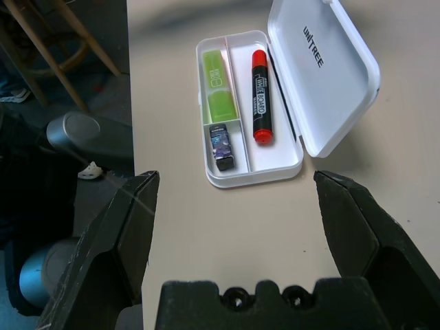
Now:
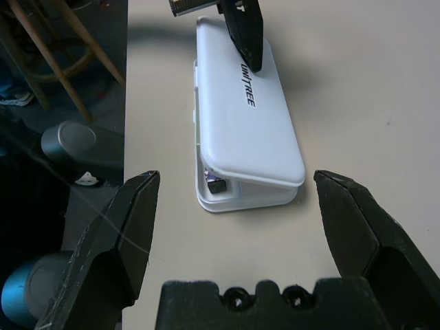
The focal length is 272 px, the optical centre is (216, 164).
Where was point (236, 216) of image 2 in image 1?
[244, 191]
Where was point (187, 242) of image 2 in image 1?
[199, 216]
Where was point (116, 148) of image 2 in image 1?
[120, 137]
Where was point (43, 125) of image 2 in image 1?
[43, 120]
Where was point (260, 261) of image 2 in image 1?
[269, 231]
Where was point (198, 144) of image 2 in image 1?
[205, 125]
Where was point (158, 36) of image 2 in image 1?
[158, 24]
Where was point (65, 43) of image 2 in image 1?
[60, 37]
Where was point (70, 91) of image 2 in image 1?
[67, 85]
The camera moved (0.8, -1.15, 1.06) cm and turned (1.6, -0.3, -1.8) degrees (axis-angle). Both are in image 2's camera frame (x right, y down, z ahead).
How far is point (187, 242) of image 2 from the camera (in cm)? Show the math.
Match in image 1: (199, 216)
Lens distortion: small
Corrected for the turn = (199, 216) rotated by (-1.6, 0.3, 1.8) degrees = (199, 223)
Disparity in y = 223 - 242 = -19 px
Pixels from centre = 223 - 164 = 59 px
Depth = (focal length * move down - pixels from centre * move ahead) / disparity = (272 * (-1.15) - 59 * 1.06) / (-19) = (-312.8 - 62.54) / (-19) = -375.34 / (-19) = 19.8 cm
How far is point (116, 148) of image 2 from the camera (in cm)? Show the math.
Match in image 1: (120, 137)
Lens distortion: small
Corrected for the turn = (120, 137) rotated by (-1.6, 0.3, 1.8) degrees = (123, 142)
Disparity in x = 123 - 116 = 7 px, too small to triangulate
Estimated depth: about 46.8 cm
